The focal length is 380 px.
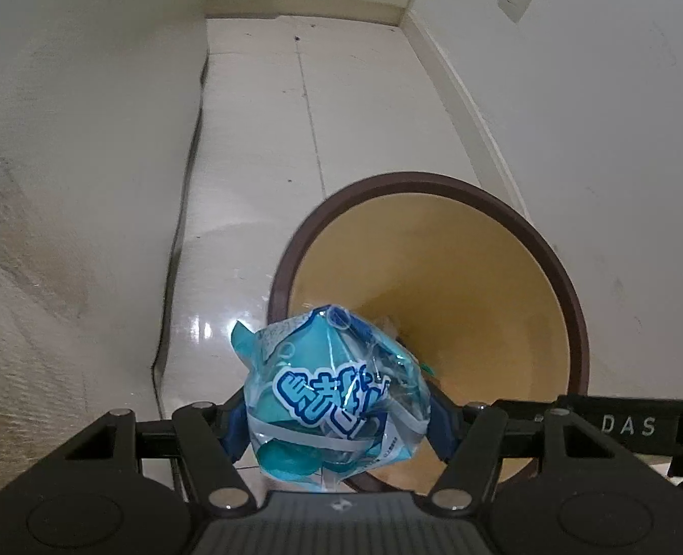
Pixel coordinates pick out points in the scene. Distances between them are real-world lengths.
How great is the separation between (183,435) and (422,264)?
0.320 m

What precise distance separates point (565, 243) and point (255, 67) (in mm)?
674

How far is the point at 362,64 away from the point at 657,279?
72.6 centimetres

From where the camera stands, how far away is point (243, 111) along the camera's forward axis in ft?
2.052

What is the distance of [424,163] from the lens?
0.661m

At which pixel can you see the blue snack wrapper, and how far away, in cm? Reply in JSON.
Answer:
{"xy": [331, 389], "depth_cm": 11.0}

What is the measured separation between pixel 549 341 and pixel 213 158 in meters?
0.538

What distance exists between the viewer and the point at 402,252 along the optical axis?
0.358 metres

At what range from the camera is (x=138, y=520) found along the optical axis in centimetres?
4.7

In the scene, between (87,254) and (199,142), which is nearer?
(87,254)

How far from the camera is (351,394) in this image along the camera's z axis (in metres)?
0.110

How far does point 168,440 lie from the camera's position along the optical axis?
0.088 meters

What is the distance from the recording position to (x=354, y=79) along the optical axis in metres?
0.730

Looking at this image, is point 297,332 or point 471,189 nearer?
point 297,332

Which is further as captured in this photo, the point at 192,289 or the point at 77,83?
the point at 192,289

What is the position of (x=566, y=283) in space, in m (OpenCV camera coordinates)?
(0.189, 0.002, 0.275)

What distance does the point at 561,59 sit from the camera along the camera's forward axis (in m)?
0.429

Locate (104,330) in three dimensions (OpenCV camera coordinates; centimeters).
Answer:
(-19.0, 4.0, 25.8)
